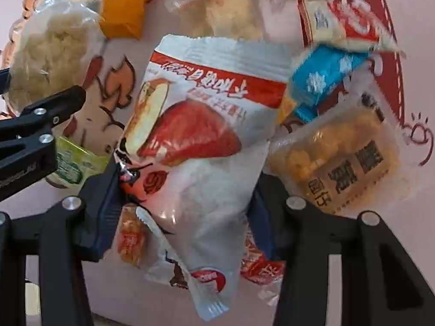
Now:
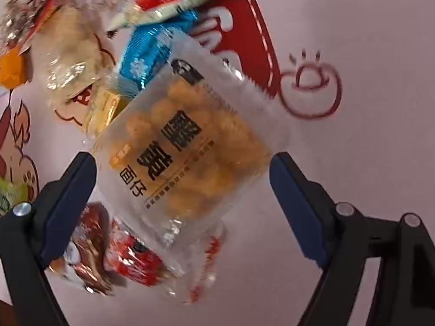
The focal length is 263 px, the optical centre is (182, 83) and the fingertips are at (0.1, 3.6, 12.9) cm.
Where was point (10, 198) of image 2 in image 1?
[86, 168]
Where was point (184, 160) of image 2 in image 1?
[366, 181]
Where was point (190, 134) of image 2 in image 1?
[375, 162]
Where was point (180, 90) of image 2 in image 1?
[371, 123]
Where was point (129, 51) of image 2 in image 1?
[309, 62]
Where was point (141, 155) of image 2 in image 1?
[333, 170]
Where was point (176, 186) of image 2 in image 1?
[354, 201]
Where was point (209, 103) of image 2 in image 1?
[387, 140]
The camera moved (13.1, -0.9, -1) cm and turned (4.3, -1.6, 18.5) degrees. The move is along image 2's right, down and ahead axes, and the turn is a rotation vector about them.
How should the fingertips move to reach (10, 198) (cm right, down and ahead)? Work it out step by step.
Same point in image 1: (86, 168)
Lens distortion: too large to triangulate
Depth ≈ 21.0 cm
Right of the camera ≈ -17.8 cm
Down from the camera ≈ 11.8 cm
Offset = (right, down, depth) - fingertips = (-17.8, 11.8, 21.0) - (0.1, 3.6, 12.9) = (-17.9, 8.2, 8.1) cm
Between the fingers? no
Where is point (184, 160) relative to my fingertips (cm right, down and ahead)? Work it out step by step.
Same point in image 1: (366, 181)
Lens distortion: too large to triangulate
Depth ≈ 12.9 cm
Right of the camera = (x - centre x) × depth / focal length = (184 - 182) × 12.9 / 263 = 0.1 cm
Down from the camera = (y - centre y) × depth / focal length = (160 - 83) × 12.9 / 263 = 3.8 cm
Offset = (right, down, depth) - fingertips = (0.1, 3.8, 12.9) - (0.1, 3.6, 12.9) = (0.0, 0.2, 0.0) cm
Between the fingers? yes
